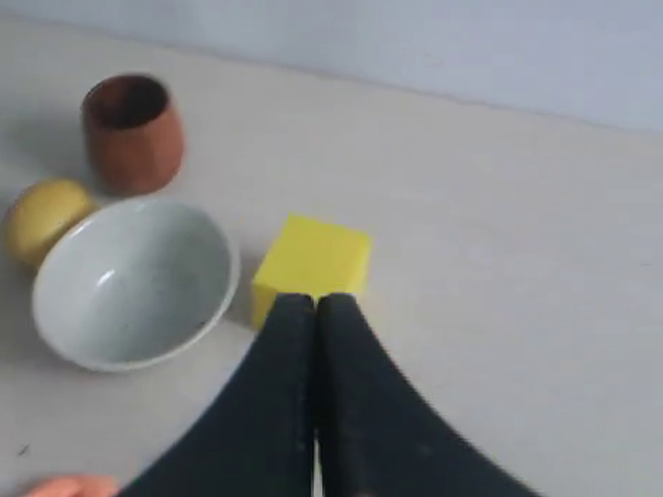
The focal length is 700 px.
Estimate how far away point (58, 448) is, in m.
0.419
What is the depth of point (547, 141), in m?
0.614
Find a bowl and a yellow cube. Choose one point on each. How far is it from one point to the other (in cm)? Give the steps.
Bowl: at (138, 281), depth: about 48.9 cm
Yellow cube: at (318, 257), depth: about 46.5 cm
Gap across the image: about 12.7 cm
Depth gap = 48.9 - 46.5 = 2.4 cm
Total distance = sqrt(gap across the image^2 + depth gap^2) = sqrt(12.7^2 + 2.4^2) = 12.9 cm
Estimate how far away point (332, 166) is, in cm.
58.7
